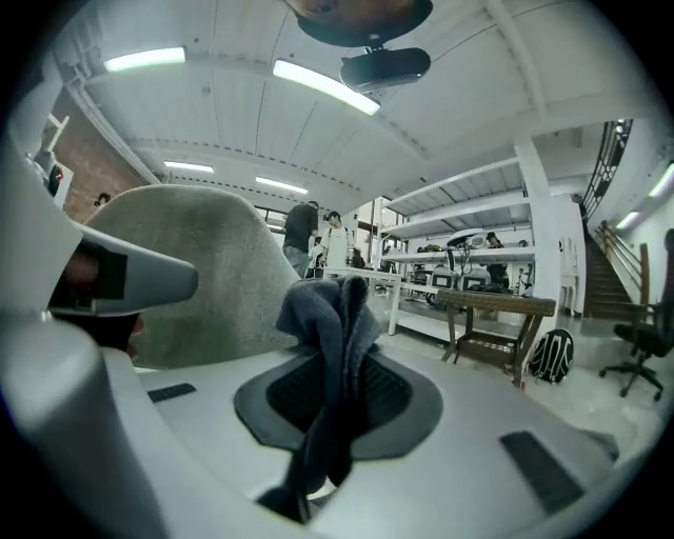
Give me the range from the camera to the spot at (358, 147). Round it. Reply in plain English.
Its depth is about 2.5 m.
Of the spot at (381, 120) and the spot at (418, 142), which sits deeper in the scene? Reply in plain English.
The spot at (418, 142) is further.
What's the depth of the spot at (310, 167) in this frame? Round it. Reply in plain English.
3.2 m from the camera.
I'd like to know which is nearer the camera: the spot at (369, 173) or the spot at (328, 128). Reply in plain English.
It looks like the spot at (328, 128) is nearer.
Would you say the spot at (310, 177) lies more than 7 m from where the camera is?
Nope
